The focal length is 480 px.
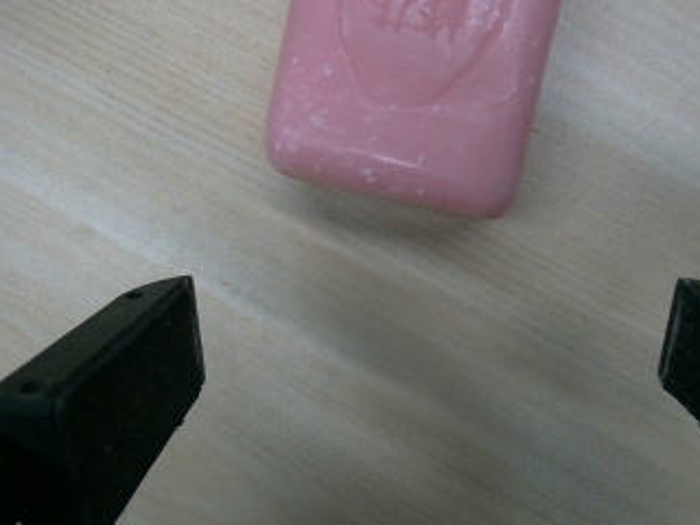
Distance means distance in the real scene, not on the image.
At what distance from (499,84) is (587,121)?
4.0 centimetres

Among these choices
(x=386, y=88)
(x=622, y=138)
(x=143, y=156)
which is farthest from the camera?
(x=143, y=156)

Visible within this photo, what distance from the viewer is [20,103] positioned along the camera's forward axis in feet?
0.45

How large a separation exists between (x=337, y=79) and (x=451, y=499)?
110 millimetres

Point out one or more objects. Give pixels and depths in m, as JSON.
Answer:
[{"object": "soap", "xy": [414, 92], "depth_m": 0.090}]

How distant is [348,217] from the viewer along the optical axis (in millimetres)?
124

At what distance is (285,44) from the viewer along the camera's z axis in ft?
0.32

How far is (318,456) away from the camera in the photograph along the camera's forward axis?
5.18 inches

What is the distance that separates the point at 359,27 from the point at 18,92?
0.336 ft

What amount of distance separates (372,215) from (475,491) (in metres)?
0.08

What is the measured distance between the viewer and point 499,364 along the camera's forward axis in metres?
0.12

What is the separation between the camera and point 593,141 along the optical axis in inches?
4.45

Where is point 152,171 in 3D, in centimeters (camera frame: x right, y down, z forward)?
(-5.3, -2.4, 13.2)

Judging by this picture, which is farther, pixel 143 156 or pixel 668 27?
pixel 143 156

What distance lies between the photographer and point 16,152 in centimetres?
13.8

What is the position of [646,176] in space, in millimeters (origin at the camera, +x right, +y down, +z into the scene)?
(73, -21, 112)

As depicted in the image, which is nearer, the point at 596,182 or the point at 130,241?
the point at 596,182

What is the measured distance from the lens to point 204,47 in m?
0.13
